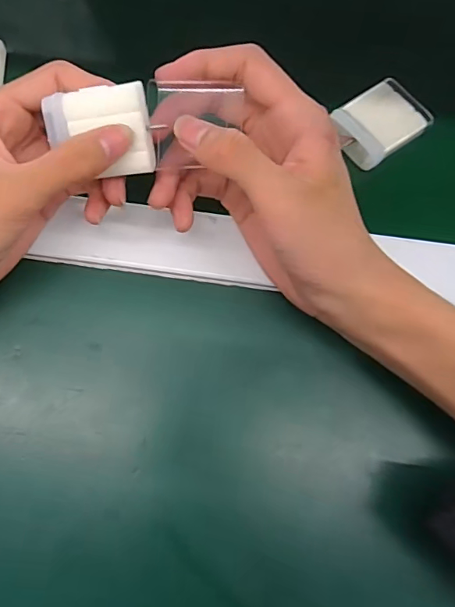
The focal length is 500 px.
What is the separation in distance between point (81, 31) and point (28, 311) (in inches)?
24.12

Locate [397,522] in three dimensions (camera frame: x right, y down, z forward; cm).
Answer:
(8.2, 10.5, 27.8)

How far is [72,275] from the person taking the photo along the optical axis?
27.5cm

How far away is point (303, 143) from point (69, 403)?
17.6 centimetres

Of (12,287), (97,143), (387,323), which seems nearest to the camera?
(97,143)

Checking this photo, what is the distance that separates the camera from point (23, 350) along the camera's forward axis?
0.876 feet

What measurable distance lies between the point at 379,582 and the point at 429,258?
0.724 m

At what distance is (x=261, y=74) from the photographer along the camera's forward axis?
0.735 ft

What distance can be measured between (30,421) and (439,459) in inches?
8.09

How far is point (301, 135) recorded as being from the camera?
0.223m

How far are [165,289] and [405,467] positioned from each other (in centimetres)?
15.2

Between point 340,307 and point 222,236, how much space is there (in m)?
0.083

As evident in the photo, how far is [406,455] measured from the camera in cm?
27.8

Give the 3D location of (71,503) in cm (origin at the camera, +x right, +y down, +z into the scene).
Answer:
(-7.8, 9.7, 25.6)

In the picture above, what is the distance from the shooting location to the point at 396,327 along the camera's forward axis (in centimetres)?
23.9

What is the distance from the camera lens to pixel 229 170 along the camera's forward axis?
21.2 centimetres

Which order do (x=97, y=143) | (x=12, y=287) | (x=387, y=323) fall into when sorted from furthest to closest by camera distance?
(x=12, y=287) → (x=387, y=323) → (x=97, y=143)

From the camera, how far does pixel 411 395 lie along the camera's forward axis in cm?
27.7

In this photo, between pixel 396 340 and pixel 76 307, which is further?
pixel 76 307

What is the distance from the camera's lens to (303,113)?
0.222 meters

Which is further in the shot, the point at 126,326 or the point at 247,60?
the point at 126,326

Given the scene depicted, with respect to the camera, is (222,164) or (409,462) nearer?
(222,164)

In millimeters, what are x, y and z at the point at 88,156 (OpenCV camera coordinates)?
(-60, -64, 205)
